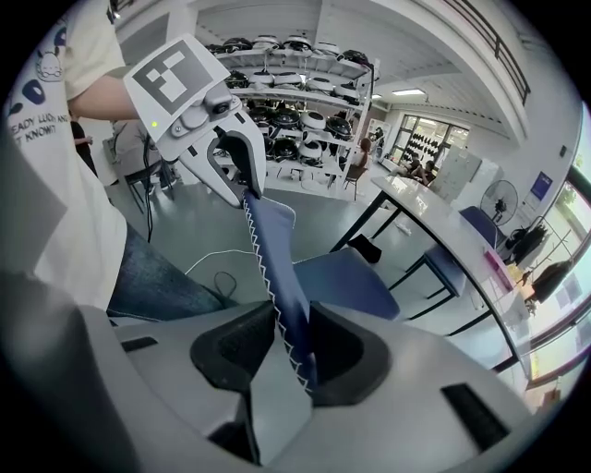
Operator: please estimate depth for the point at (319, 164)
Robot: Roughly 157.7 cm from the viewpoint.
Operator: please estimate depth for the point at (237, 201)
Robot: Roughly 17.4 cm from the viewpoint.
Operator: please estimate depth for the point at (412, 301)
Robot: Roughly 90.6 cm from the viewpoint.
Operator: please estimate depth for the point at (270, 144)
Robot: Roughly 159.7 cm from the viewpoint.
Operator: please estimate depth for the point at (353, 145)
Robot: Roughly 132.6 cm from the viewpoint.
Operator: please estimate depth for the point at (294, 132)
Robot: Roughly 130.9 cm from the viewpoint.
